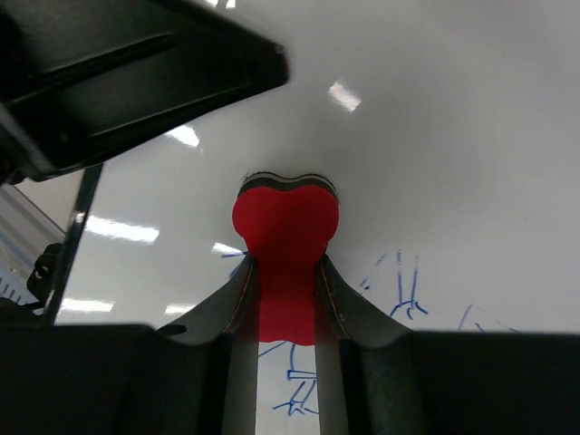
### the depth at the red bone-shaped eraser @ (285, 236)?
Measured from the camera, the red bone-shaped eraser @ (285, 236) is 13.1 cm away.

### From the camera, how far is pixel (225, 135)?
The distance between the lens and pixel (225, 135) is 13.5 cm.

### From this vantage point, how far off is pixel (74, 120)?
The z-distance from the camera to pixel (74, 120) is 11.0 cm.

